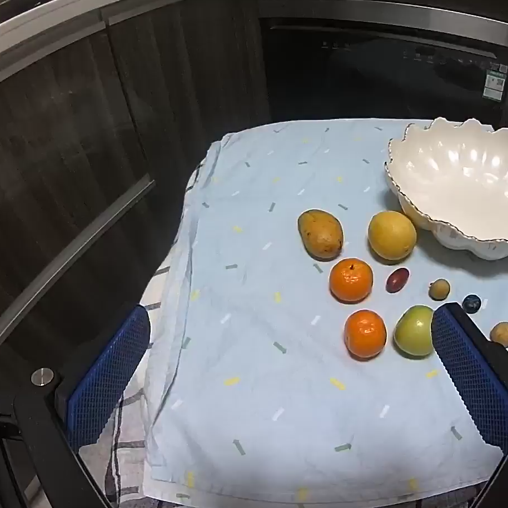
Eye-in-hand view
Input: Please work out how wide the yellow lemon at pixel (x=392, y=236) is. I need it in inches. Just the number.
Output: 2.4
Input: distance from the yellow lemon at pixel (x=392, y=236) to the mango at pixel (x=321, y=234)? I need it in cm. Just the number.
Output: 8.1
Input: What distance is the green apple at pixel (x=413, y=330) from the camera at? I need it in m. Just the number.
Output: 0.281
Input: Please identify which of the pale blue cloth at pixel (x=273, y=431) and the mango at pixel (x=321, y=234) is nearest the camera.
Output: pale blue cloth
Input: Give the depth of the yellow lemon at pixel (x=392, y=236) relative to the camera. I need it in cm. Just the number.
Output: 36.9
